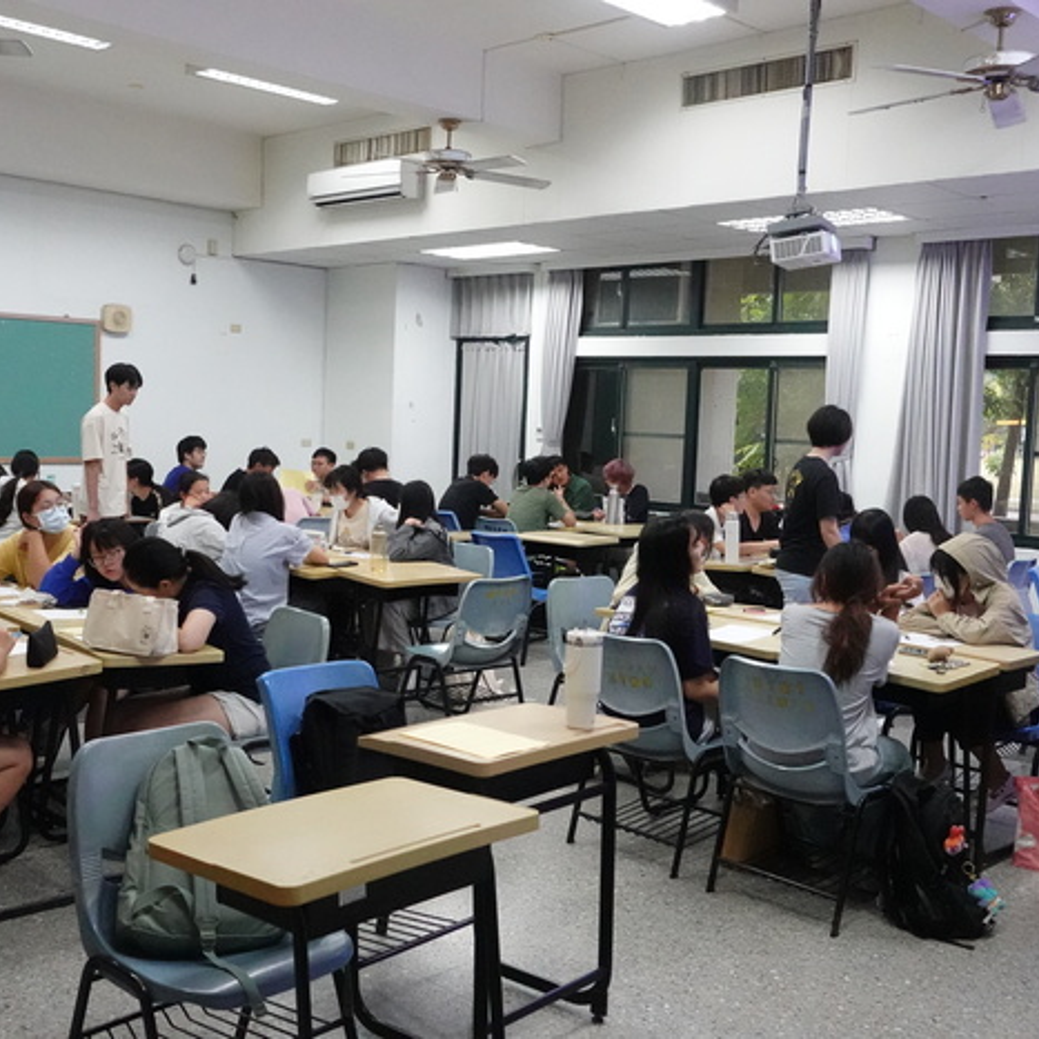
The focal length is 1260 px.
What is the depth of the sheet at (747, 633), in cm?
469.3
